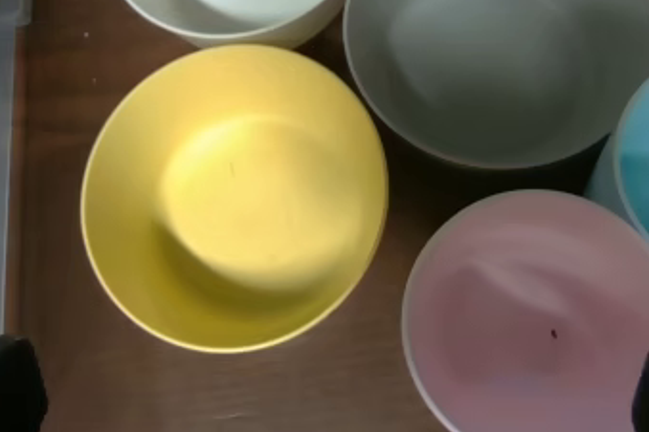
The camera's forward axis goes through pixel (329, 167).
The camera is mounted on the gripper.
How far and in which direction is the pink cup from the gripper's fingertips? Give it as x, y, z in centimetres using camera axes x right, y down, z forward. 8.5, 2.0, 15.3
